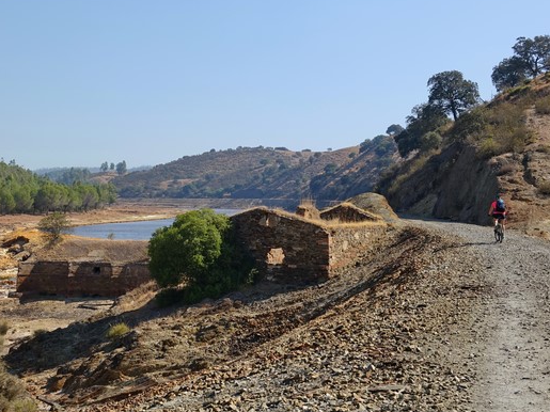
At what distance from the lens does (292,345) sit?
11508 mm

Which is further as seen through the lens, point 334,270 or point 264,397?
point 334,270

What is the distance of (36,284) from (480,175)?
2685 cm

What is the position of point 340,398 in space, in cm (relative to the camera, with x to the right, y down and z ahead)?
(82, 244, 787)

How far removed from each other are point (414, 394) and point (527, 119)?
4051 centimetres

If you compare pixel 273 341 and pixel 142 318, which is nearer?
pixel 273 341

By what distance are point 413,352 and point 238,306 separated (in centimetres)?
969

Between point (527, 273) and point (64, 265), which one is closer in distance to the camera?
point (527, 273)

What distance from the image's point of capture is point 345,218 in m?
24.4

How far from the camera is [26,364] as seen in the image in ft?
64.8

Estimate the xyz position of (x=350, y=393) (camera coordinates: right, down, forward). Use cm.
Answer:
(96, 240, 798)

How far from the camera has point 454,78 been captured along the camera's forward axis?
66324mm

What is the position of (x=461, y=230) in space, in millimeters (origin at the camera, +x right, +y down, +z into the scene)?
(6879, 898, 23415)

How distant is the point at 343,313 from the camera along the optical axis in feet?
43.7

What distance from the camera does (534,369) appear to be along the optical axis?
8.38 m

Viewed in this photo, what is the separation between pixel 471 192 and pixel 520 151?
361 centimetres

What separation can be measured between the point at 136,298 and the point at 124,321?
4.66 metres

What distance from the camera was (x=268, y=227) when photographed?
67.8 ft

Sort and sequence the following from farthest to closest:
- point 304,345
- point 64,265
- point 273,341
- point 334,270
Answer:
point 64,265
point 334,270
point 273,341
point 304,345

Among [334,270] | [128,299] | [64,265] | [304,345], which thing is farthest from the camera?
[64,265]

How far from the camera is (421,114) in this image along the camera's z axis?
6973 centimetres

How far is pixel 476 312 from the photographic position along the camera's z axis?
444 inches

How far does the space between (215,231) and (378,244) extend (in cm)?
586
